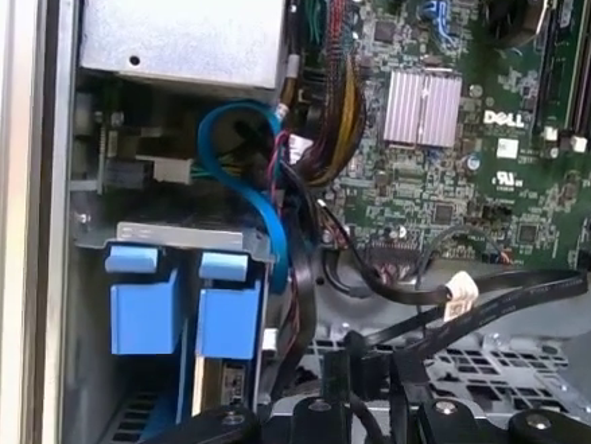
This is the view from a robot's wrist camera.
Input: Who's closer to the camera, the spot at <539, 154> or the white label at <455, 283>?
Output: white label at <455, 283>
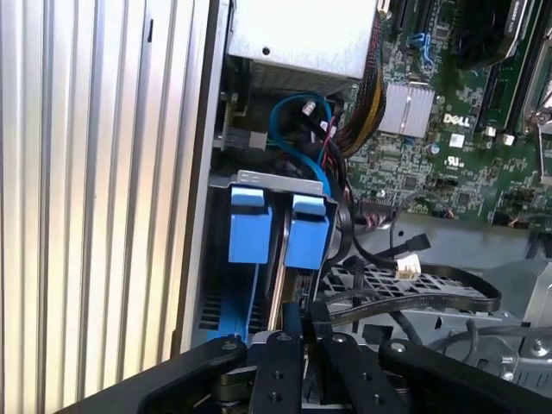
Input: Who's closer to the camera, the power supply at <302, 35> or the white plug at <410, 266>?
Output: power supply
